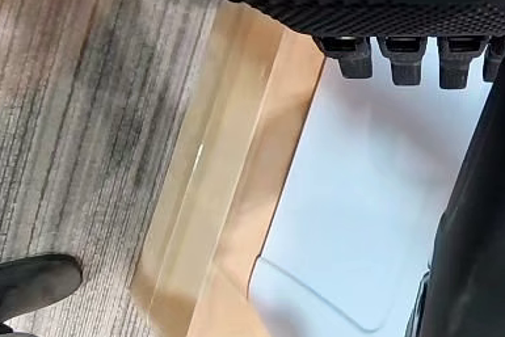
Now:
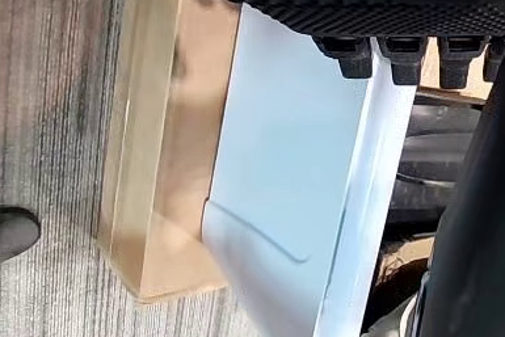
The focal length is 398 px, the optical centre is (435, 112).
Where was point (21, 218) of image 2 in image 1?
[67, 266]
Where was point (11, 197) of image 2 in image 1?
[61, 244]
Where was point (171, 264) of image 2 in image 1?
[213, 325]
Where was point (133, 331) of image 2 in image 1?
out of view
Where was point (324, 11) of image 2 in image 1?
on the gripper
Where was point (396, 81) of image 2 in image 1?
on the gripper
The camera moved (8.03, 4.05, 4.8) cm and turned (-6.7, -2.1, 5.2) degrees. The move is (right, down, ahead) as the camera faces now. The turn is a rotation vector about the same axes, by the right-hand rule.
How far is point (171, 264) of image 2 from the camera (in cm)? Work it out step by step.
Match in image 1: (213, 325)
Lens distortion: small
Without the rotation = (213, 325) rotated by (6.7, 2.1, -5.2) degrees = (260, 282)
Shift in x = 260 - 171 = 89 px
Pixels from centre = 260 - 435 = -175 px
Depth = (focal length · move right - pixels from centre · move ahead) / shift = (398 · 8.03 - (-175) · 4.8) / 89 = (3195.94 - (-840)) / 89 = 4035.94 / 89 = 45.3 cm
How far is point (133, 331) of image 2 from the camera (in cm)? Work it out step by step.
Match in image 1: out of view, so can't triangulate
Depth ≈ 60.5 cm
